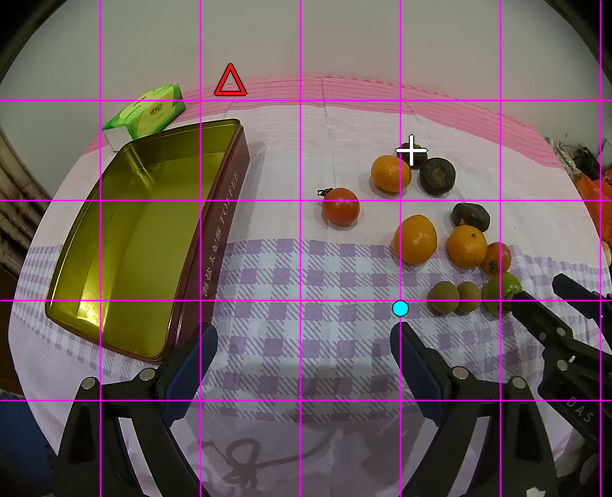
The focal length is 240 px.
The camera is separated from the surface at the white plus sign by 22.5 centimeters.
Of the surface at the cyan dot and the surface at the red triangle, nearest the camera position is the surface at the cyan dot.
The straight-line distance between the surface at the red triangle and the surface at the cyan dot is 51.6 centimeters.
